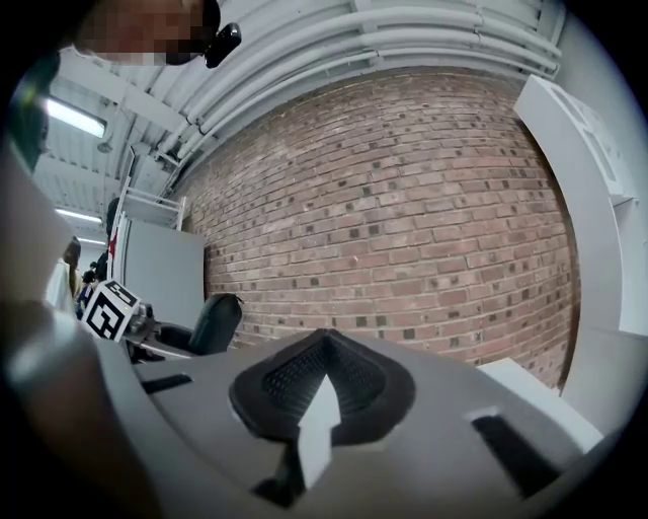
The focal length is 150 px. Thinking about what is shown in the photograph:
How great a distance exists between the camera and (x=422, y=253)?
1.669 feet

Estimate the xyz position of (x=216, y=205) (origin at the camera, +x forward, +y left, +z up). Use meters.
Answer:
(1.013, 0.849, 0.386)

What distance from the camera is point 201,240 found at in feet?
2.879

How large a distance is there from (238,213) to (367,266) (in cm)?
84.2

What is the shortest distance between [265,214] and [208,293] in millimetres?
736

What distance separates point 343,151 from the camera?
669 millimetres

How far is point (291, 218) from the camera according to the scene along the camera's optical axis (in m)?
0.730

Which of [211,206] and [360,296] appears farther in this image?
[211,206]

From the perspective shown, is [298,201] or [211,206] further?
[211,206]

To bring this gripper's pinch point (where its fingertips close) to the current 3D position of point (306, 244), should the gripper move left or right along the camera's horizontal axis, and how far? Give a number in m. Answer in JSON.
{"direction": "left", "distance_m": 0.079}

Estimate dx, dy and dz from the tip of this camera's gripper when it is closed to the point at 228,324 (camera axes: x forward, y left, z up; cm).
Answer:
(8.9, 13.8, -5.2)

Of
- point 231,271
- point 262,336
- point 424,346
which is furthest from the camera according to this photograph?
point 231,271

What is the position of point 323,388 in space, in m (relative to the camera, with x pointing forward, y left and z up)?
(0.467, 0.007, -0.502)

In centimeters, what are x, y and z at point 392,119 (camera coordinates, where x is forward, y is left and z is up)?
(59.4, -34.3, 69.6)

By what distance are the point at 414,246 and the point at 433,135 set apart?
0.557 m

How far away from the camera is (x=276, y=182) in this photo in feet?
2.612

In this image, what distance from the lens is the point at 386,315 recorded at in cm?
53.1

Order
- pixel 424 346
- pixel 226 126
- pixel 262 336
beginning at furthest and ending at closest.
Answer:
pixel 226 126
pixel 262 336
pixel 424 346

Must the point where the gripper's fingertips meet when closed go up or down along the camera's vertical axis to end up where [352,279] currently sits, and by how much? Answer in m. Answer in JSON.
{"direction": "down", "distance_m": 0.043}

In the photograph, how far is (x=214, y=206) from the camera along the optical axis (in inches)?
40.34

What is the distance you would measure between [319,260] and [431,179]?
0.581 meters

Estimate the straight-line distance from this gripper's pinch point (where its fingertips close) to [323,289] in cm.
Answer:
53.2

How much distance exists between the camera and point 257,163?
0.889 meters

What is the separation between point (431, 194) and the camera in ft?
1.680

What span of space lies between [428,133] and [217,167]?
160.6 cm

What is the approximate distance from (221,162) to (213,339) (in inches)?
60.70

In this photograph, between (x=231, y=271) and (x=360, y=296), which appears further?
(x=231, y=271)
